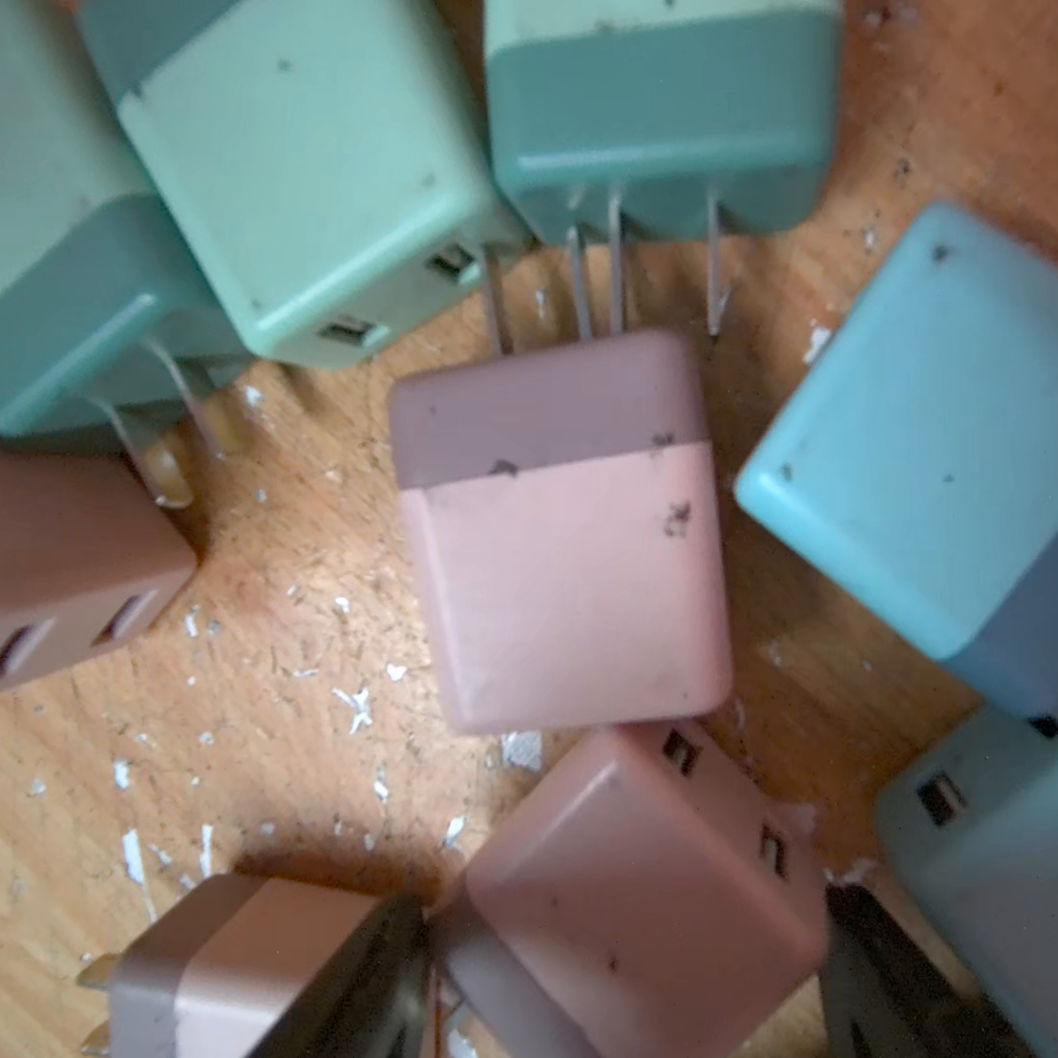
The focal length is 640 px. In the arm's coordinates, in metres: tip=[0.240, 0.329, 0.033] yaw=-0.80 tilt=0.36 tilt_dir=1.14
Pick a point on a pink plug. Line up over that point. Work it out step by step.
Pink plug: pixel (641, 921)
Spot straight below the gripper: (626, 924)
Gap right in the image ≈ 0.003 m
Gap up in the image ≈ 0.009 m
Image right, in the arm's axes = (cos(yaw), sin(yaw)) = (cos(-0.80), sin(-0.80)) = (0.697, -0.717)
Image up, in the arm's axes = (-sin(yaw), cos(yaw)) = (0.717, 0.697)
Move = gap right × image right + gap up × image up = 0.003 × (0.697, -0.717) + 0.009 × (0.717, 0.697) = (0.009, 0.004) m
New position = tip + move = (0.240, 0.329) + (0.009, 0.004) = (0.249, 0.333) m
Distance to move = √(0.009² + 0.004²) = 0.010 m
Already lined up (within 0.02 m)? 0.010 < 0.02, so yes
